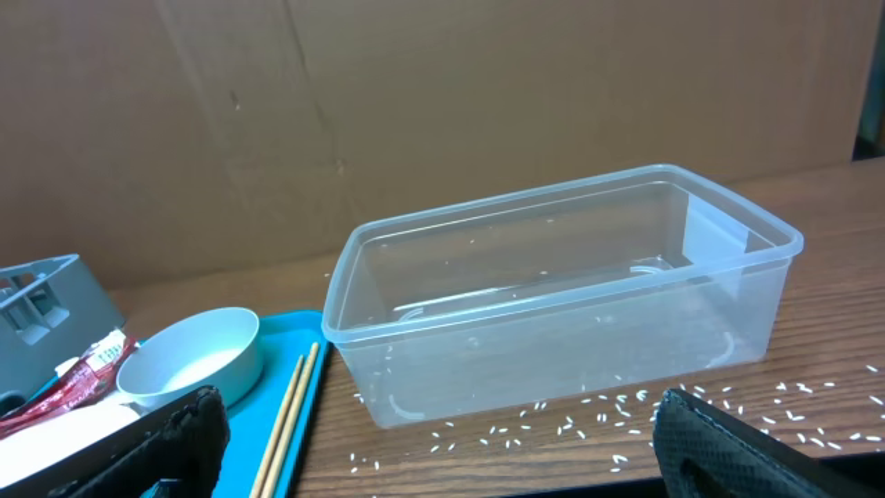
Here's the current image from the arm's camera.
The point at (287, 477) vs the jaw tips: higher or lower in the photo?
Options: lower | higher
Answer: lower
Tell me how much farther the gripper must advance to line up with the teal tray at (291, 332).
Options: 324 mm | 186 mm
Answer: 324 mm
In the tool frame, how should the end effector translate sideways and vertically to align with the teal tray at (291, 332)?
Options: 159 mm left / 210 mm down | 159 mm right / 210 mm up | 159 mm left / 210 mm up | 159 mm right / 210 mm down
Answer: 159 mm left / 210 mm down
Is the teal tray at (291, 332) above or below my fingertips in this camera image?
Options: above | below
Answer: above
